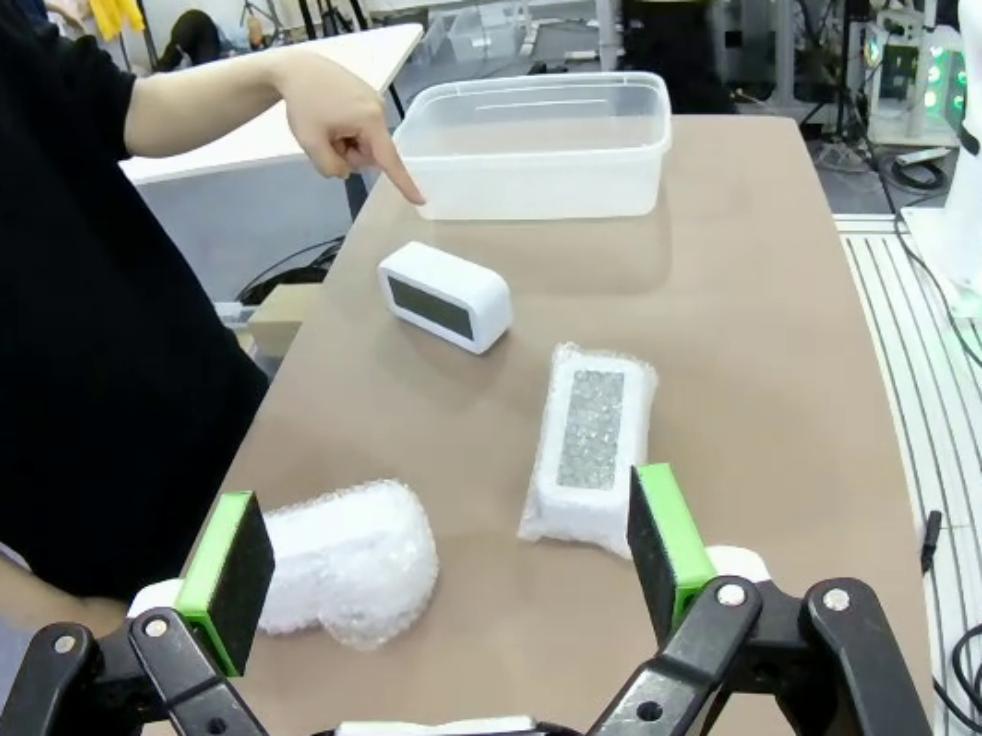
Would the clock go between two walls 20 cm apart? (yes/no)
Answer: Yes
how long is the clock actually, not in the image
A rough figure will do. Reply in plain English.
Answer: It's 14 cm long.
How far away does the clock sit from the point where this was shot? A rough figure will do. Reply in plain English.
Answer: Maybe 61 cm.
